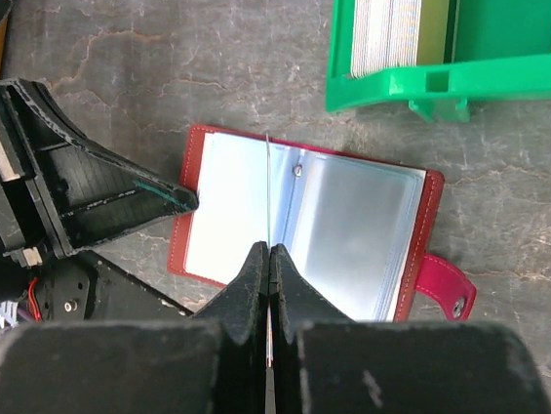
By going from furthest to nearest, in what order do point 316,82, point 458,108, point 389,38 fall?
point 316,82
point 389,38
point 458,108

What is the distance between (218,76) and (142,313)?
191 mm

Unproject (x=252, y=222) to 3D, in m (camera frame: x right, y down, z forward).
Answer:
(-0.015, 0.009, 0.241)

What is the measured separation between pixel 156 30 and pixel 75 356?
0.29 meters

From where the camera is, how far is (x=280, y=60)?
23.1 centimetres

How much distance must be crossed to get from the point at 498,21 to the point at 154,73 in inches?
8.61

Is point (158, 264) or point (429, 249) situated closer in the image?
point (429, 249)

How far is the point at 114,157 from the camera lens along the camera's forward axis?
0.23 meters

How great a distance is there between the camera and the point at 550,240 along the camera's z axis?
0.18 meters

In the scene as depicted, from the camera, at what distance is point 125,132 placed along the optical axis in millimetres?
298

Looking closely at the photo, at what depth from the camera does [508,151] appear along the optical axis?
0.593 feet

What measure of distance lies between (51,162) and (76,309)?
167 millimetres

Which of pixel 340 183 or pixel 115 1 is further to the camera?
pixel 115 1

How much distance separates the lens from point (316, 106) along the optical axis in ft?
0.73

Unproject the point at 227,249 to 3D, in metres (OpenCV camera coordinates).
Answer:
(-0.031, 0.028, 0.252)

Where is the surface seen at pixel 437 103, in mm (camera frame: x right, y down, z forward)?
(58, -37, 135)

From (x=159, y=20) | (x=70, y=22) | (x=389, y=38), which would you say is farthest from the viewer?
(x=70, y=22)

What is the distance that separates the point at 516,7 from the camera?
17.3 cm

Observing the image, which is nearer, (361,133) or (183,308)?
(361,133)

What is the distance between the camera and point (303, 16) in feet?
0.73

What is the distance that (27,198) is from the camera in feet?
0.68

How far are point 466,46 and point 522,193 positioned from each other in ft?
0.25

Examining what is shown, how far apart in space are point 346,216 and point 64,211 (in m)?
0.16
